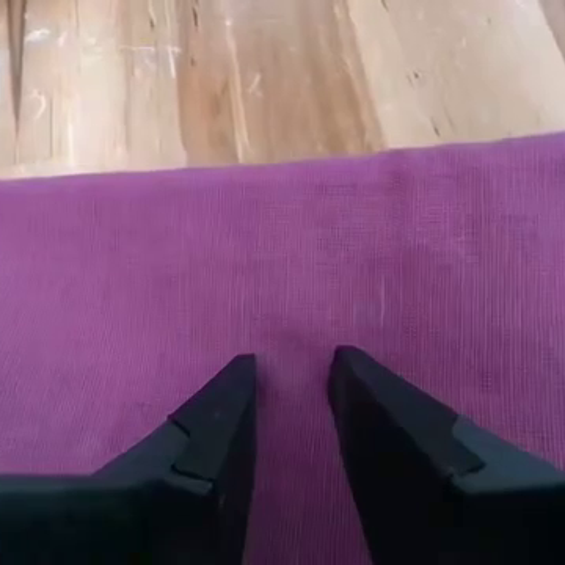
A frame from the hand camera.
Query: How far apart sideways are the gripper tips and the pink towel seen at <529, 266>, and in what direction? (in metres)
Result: right: 0.049
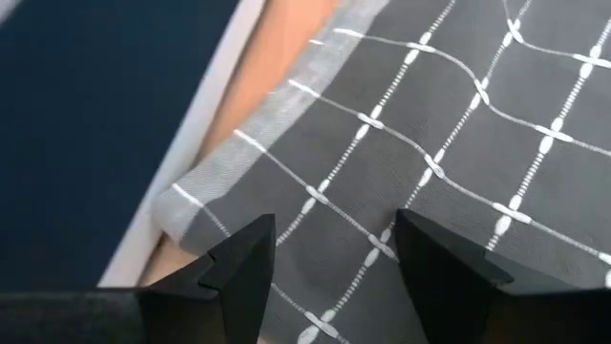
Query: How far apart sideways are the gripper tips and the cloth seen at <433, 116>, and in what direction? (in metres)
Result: right: 0.041
